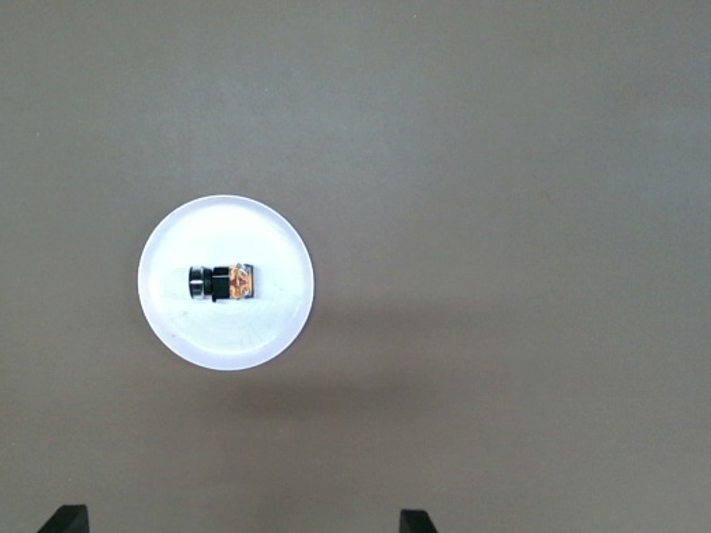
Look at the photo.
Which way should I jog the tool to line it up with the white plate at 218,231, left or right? left
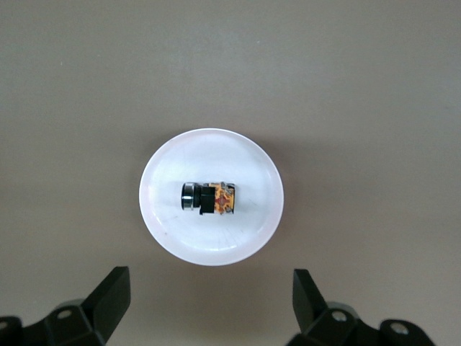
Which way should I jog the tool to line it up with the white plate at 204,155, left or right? left
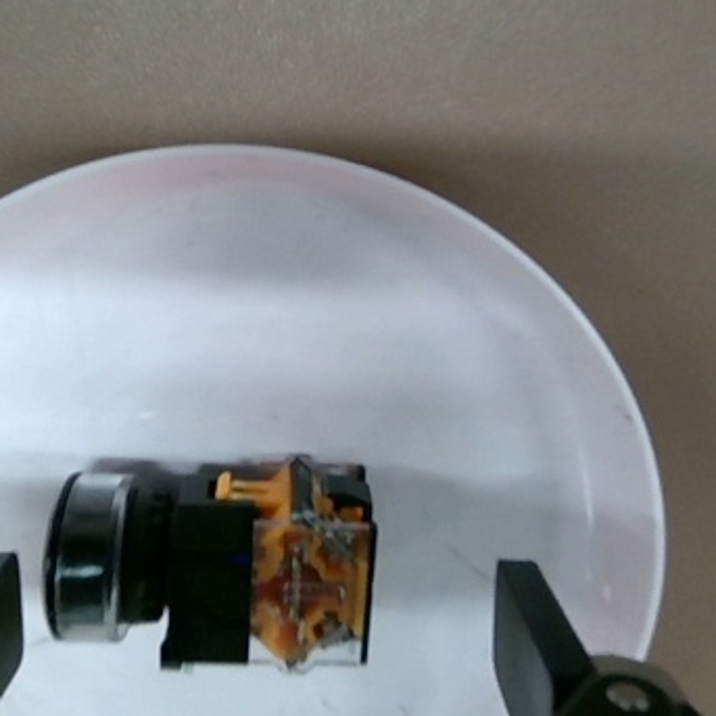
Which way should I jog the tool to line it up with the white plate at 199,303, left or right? left
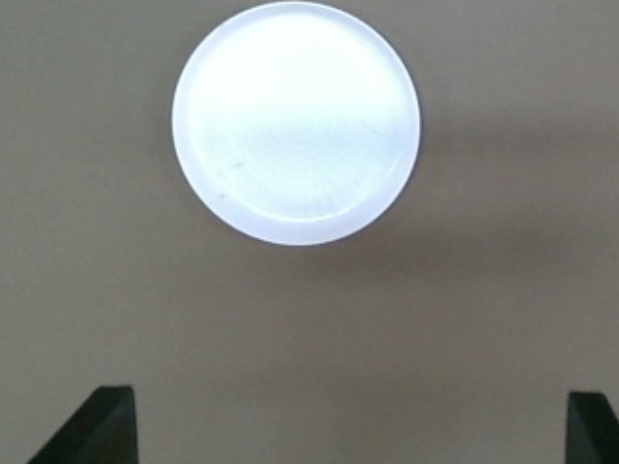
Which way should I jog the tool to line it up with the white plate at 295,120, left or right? left
